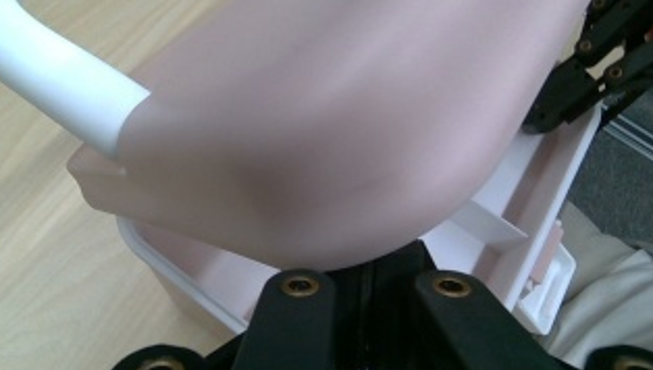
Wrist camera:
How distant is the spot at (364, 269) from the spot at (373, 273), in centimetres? Around 0.2 cm, point to point.
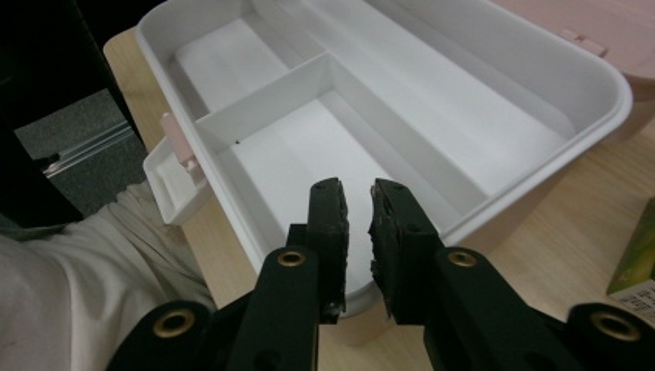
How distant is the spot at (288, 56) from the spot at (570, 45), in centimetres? Around 14.4 cm, point to point.
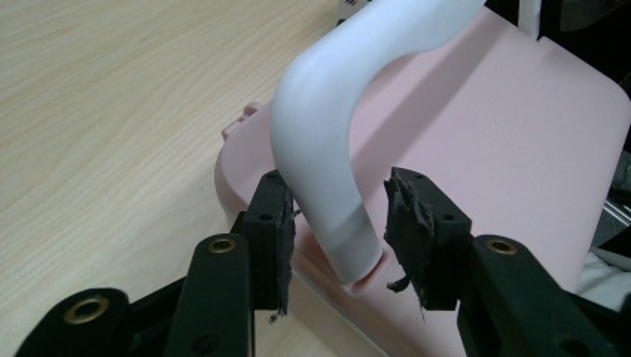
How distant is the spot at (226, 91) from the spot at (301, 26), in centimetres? Around 13.6 cm, point to point.
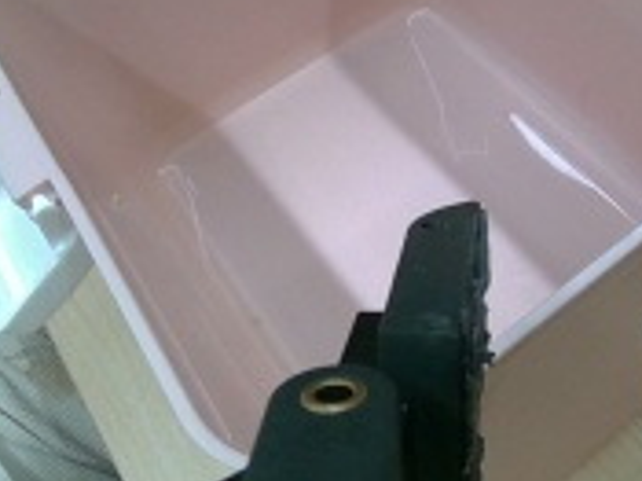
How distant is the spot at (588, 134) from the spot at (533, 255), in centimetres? Around 5.4 cm, point to point.
